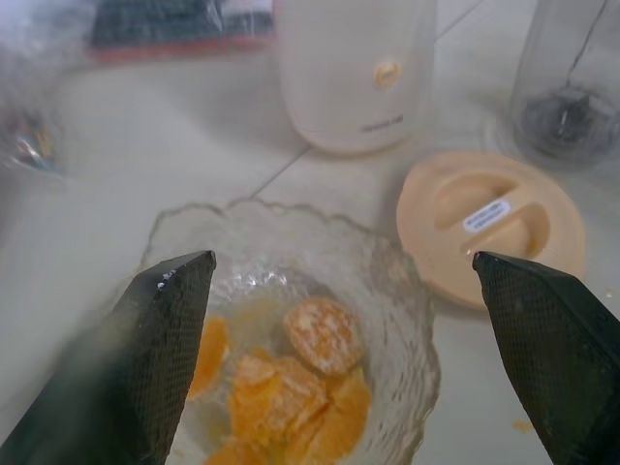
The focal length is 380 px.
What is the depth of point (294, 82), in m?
0.31
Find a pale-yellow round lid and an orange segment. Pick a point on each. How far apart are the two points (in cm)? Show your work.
Pale-yellow round lid: pixel (468, 202), depth ≈ 28.3 cm
Orange segment: pixel (214, 343), depth ≈ 23.9 cm
Gap across the image ≈ 20.0 cm
Depth gap = 28.3 - 23.9 = 4.4 cm
Total distance = √(gap across the image² + depth gap²) = √(20.0² + 4.4²) = 20.5 cm
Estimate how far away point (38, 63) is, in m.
0.38
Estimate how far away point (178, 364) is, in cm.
7.3
